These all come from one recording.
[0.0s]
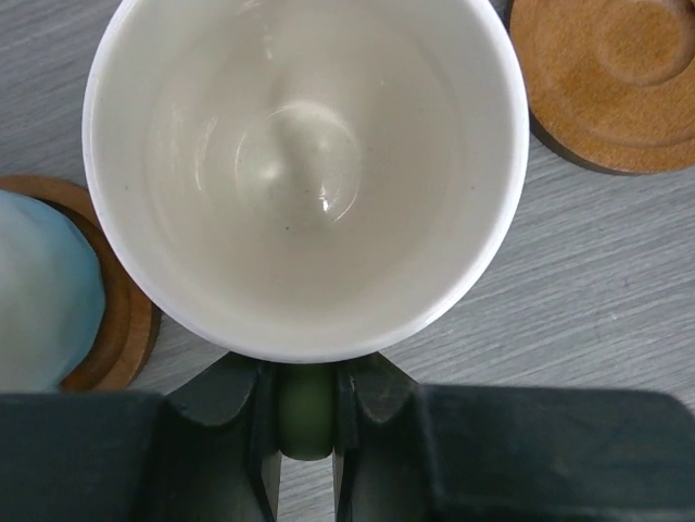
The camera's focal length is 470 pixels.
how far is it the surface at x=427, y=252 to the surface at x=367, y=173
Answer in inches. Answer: Approximately 2.3 in.
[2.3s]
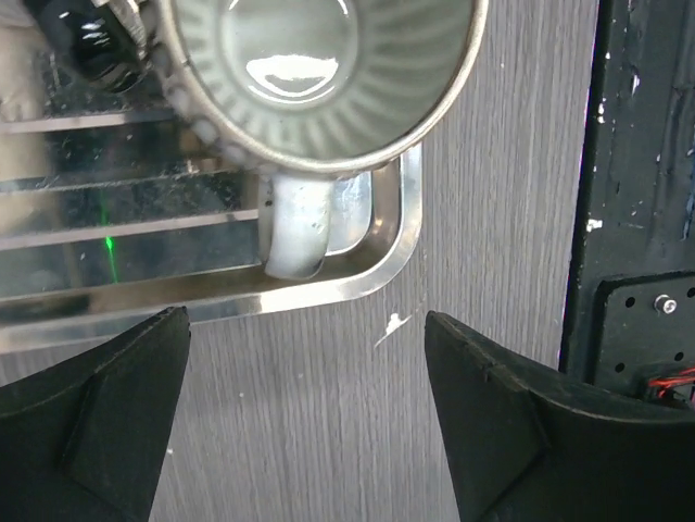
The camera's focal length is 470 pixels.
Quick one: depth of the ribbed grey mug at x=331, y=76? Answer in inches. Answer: Approximately 7.6 in.
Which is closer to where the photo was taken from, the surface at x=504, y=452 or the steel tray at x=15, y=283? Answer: The surface at x=504, y=452.
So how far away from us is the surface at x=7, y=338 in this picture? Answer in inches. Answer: Approximately 7.2 in.
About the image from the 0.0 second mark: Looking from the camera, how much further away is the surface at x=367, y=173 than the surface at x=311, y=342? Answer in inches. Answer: Approximately 2.4 in.
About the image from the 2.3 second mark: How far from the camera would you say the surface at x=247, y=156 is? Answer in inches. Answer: Approximately 4.9 in.
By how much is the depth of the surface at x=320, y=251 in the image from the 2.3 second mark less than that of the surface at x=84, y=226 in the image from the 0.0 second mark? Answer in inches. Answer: 1.8 in.
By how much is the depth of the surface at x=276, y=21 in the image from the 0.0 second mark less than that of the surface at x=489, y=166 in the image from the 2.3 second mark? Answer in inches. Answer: 4.6 in.
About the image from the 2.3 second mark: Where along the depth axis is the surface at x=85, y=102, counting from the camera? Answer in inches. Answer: Approximately 6.8 in.
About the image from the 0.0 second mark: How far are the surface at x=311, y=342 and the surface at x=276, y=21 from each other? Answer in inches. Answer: Approximately 3.0 in.
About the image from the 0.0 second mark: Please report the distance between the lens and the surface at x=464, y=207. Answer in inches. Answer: Approximately 3.9 in.
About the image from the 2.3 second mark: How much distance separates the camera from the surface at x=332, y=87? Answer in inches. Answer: Approximately 7.6 in.
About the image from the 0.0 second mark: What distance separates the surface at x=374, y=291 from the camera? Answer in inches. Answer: Approximately 4.2 in.
